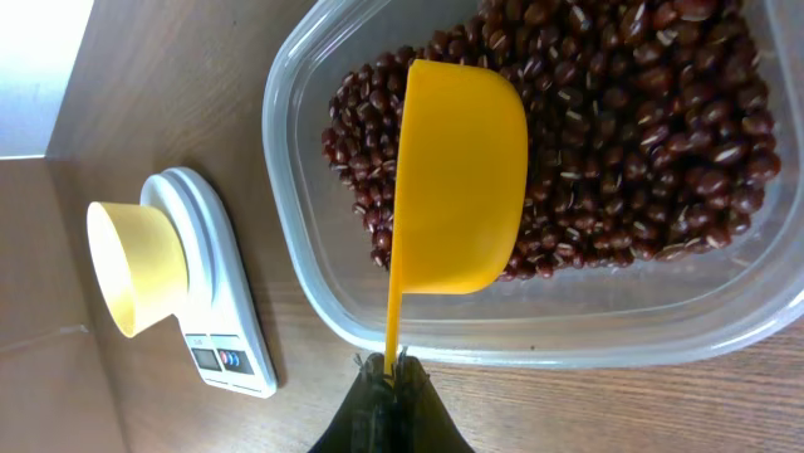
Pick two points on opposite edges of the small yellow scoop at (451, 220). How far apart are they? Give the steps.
Real size: about 3.1 cm
Opposite edges: (395, 216), (517, 225)
Size in the image = sqrt((517 - 395)^2 + (225 - 216)^2) = 122 px
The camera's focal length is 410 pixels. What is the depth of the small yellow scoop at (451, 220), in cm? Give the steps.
Depth = focal length * real size / size in the image = 410 * 3.1 / 122 = 10.4 cm
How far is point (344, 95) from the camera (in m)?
0.160
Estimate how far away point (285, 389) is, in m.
0.354
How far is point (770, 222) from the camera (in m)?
0.094
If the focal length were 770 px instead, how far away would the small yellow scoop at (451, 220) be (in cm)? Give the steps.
Depth = focal length * real size / size in the image = 770 * 3.1 / 122 = 19.6 cm
